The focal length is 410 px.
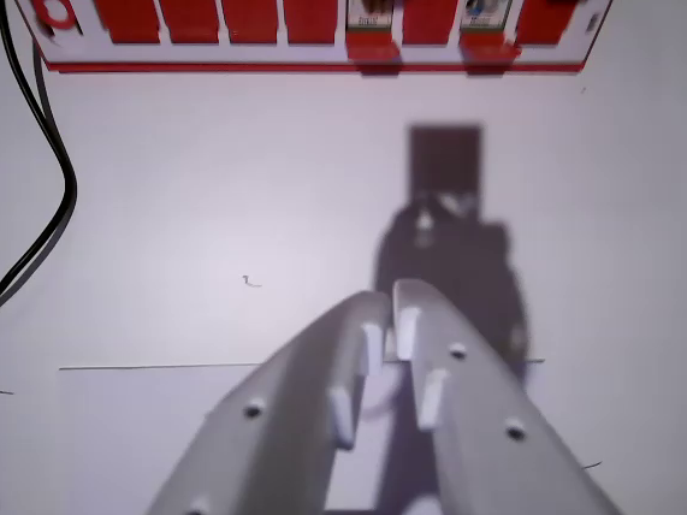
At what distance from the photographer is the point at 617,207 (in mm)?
259

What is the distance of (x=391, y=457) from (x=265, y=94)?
237mm

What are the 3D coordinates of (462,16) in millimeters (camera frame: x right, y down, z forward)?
(64, -130, 220)

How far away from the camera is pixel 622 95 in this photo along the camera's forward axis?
25.4cm

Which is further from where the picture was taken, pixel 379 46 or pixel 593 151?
pixel 593 151

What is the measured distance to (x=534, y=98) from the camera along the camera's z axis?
25.2 cm

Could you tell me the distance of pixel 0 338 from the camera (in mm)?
250

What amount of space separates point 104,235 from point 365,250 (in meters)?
0.156

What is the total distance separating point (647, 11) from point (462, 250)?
0.186m

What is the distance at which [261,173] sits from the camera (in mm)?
250

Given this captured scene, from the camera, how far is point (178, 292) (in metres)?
0.253

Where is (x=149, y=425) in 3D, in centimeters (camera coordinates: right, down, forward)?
(-11.7, 10.2, 25.8)

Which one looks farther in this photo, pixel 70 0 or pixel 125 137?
pixel 125 137

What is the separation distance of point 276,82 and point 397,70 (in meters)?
0.073

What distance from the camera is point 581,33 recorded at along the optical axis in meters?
0.228

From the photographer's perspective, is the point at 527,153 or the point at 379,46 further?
the point at 527,153

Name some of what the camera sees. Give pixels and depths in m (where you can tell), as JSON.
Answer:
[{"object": "red-and-white flap board", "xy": [308, 19], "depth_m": 0.219}, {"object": "black cable", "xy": [43, 128]}, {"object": "plain white table", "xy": [200, 212], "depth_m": 0.250}]

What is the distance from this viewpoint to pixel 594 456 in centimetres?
27.2
